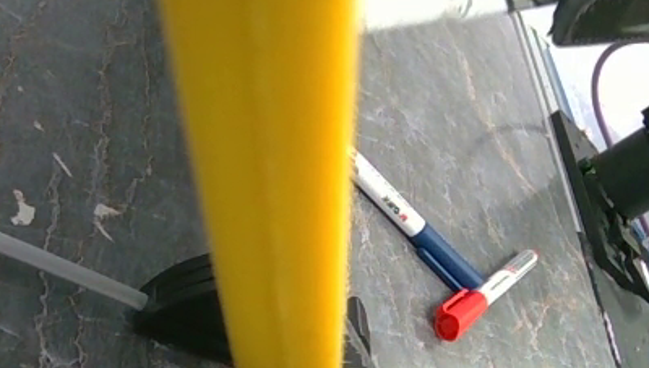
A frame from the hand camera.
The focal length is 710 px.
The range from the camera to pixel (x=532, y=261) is 15.7 inches.
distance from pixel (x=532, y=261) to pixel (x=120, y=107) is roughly 10.3 inches
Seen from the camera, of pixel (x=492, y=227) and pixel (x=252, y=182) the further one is pixel (x=492, y=227).
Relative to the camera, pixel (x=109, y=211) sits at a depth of 7.9 inches.
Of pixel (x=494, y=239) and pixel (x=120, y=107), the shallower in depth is pixel (x=120, y=107).
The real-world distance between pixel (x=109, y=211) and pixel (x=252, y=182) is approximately 6.6 inches.
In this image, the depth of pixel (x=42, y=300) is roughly 6.7 inches.
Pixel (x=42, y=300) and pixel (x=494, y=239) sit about 11.1 inches from each other.
